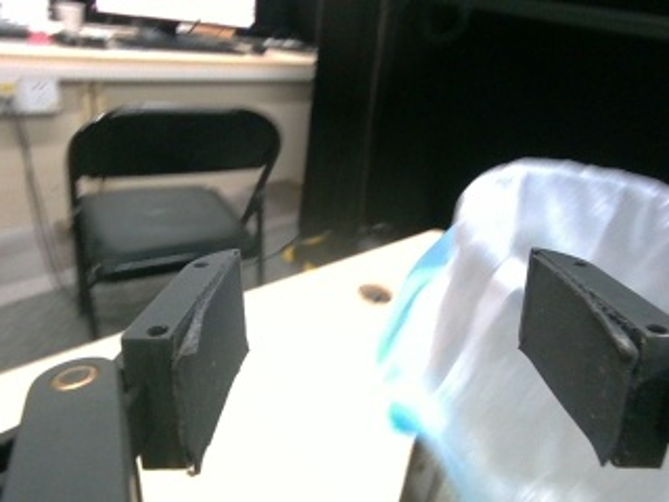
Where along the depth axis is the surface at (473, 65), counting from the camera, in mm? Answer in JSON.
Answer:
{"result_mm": 1465}
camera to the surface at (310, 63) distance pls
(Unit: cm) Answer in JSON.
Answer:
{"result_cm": 175.8}
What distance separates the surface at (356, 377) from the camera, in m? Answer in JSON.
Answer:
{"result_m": 0.479}
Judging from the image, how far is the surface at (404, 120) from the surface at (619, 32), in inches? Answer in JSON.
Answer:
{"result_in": 28.2}
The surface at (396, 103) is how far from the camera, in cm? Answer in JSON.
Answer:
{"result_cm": 165.2}
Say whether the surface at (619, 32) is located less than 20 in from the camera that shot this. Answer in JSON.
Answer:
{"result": false}
